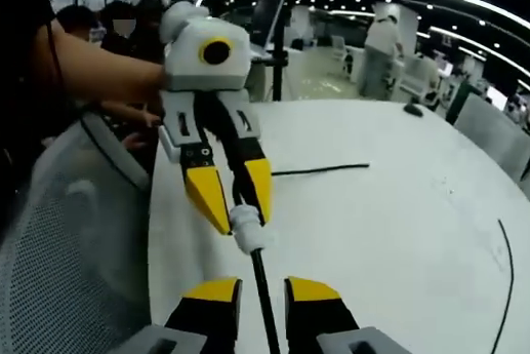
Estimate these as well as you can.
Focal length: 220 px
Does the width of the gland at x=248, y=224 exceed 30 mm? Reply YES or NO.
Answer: NO.
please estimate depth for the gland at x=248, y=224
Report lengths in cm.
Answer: 13.8
